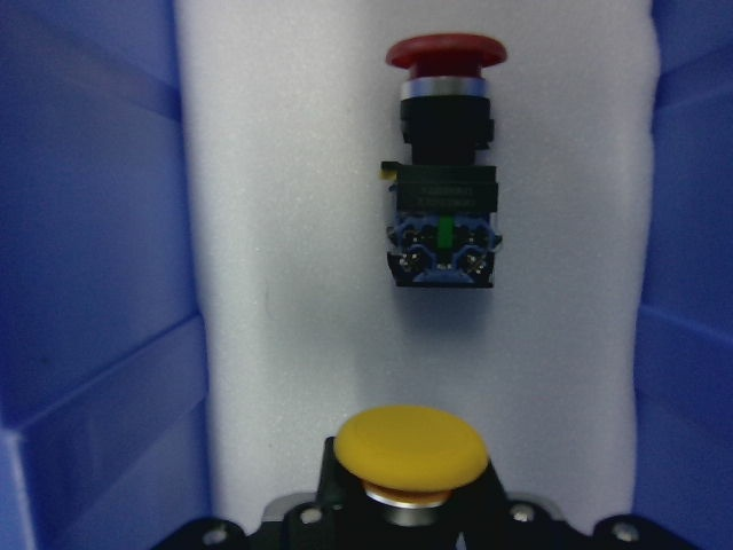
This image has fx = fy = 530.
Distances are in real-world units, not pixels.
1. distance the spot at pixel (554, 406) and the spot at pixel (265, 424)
That's roughly 4.5in.
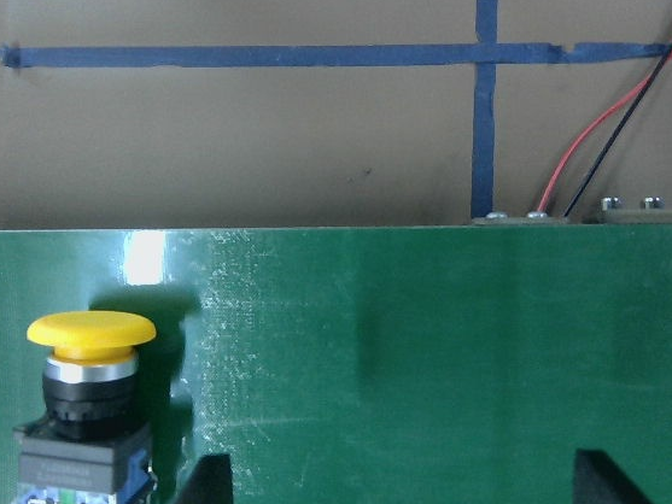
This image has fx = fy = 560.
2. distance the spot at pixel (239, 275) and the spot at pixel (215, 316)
That's roughly 0.7in.
